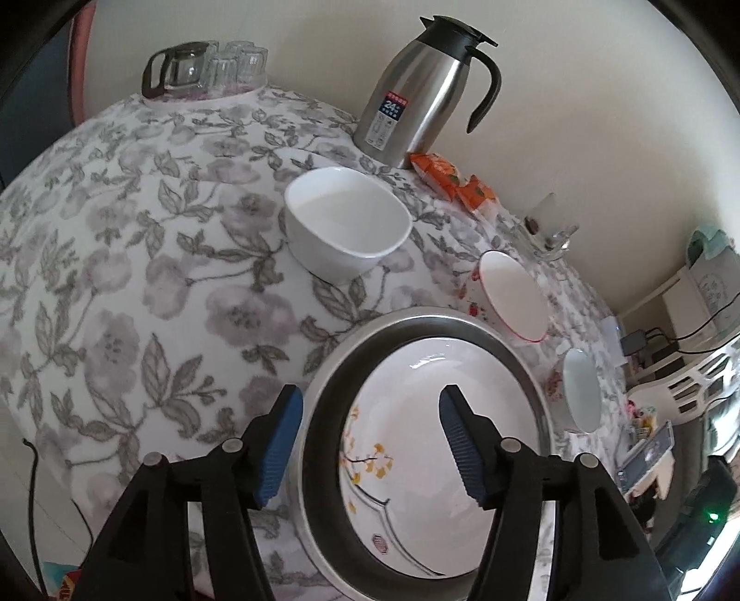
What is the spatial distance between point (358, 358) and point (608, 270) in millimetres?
728

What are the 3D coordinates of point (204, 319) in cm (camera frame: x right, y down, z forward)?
(-13.2, 0.1, 20.2)

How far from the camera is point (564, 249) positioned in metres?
0.374

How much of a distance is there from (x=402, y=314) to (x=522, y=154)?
1.618 feet

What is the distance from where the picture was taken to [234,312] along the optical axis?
0.215m

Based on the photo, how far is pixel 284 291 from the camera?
241 millimetres

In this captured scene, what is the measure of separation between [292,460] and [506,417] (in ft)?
0.589

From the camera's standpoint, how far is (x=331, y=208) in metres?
0.286

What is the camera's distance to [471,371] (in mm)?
217

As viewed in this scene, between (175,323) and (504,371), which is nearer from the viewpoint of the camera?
(175,323)

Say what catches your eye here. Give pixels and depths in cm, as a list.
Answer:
- white plate [416,370]: 19.7 cm
- steel thermos [416,101]: 31.2 cm
- pale blue bowl [580,393]: 30.1 cm
- small white bowl [347,227]: 29.6 cm
- strawberry bowl [508,296]: 33.0 cm
- steel basin [525,370]: 22.8 cm

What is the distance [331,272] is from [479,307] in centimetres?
14.5

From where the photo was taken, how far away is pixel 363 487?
155 mm

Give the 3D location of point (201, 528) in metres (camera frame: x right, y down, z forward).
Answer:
(-0.116, 0.146, 0.131)

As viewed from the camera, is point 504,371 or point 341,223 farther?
point 341,223

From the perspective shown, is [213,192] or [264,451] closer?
[264,451]

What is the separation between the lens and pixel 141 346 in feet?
0.557

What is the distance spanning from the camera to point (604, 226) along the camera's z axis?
0.459 m
